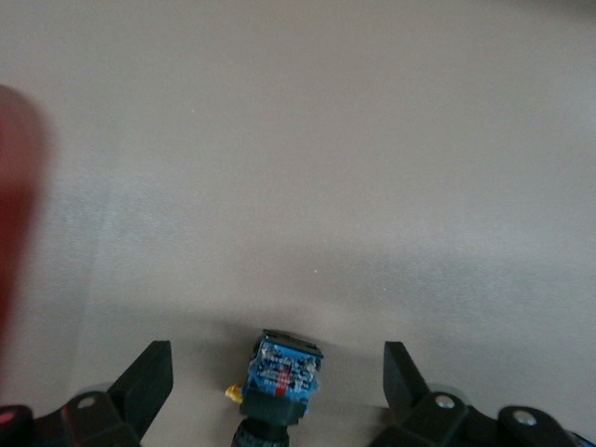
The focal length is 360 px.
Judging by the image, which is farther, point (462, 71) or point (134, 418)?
point (462, 71)

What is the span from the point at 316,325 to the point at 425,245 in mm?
81

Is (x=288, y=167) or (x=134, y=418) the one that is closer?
(x=134, y=418)

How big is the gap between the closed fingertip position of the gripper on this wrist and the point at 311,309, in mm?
51

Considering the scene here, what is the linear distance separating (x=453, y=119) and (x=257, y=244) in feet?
0.47

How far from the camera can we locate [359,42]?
0.731 feet

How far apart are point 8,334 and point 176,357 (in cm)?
9.0

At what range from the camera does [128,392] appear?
0.12 metres

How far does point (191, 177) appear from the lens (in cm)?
20.9

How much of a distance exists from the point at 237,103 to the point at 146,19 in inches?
2.89

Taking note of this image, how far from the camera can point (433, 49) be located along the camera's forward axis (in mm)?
227

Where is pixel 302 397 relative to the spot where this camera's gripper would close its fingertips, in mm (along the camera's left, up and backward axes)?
(-11, -22, -15)

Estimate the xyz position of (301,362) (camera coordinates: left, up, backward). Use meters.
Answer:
(0.000, -0.069, -0.183)

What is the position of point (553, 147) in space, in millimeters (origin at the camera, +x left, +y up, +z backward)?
(-162, 51, -229)

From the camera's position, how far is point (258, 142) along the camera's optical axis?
21.3 centimetres

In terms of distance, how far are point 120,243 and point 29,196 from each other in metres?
0.06

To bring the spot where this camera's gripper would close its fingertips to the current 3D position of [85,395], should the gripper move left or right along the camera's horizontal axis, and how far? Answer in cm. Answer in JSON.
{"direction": "left", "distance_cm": 5.5}

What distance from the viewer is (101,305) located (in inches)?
7.86

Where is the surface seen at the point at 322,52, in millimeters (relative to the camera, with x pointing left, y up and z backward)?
(-13, 107, -220)

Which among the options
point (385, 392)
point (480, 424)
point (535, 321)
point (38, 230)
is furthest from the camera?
point (535, 321)

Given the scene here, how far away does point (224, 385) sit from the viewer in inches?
8.04

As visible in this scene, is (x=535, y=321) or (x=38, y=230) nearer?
(x=38, y=230)

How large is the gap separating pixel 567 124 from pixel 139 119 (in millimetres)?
267

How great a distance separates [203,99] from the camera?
0.696 feet

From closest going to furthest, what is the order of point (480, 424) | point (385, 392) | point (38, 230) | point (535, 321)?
point (480, 424) → point (385, 392) → point (38, 230) → point (535, 321)

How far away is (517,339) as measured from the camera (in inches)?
8.62

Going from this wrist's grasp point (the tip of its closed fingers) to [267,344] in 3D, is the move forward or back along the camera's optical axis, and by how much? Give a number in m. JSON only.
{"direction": "forward", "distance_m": 0.021}
